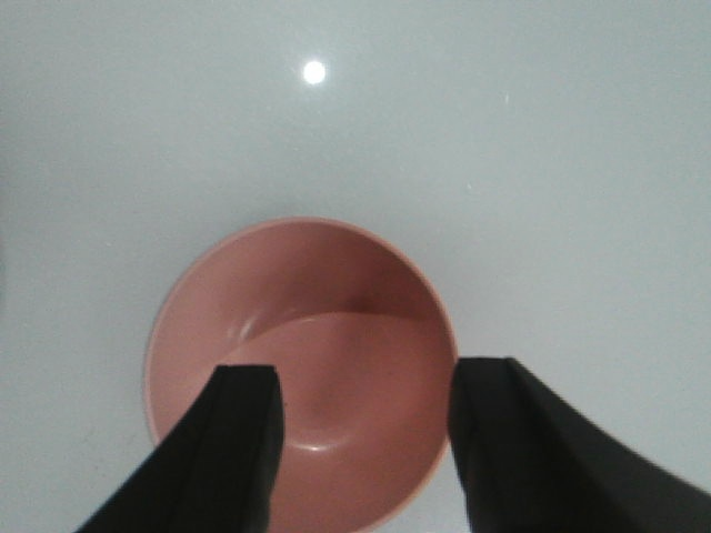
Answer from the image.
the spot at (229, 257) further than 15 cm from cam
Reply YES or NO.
YES
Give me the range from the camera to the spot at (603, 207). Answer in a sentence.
In this image, the depth of the spot at (603, 207) is roughly 30 cm.
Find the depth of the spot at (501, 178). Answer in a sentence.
The spot at (501, 178) lies at roughly 31 cm from the camera.
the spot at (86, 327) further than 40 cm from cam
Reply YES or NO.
NO
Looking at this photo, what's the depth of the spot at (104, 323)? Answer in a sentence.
From the look of it, the spot at (104, 323) is 30 cm from the camera.
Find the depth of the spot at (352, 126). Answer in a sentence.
The estimated depth of the spot at (352, 126) from the camera is 32 cm.
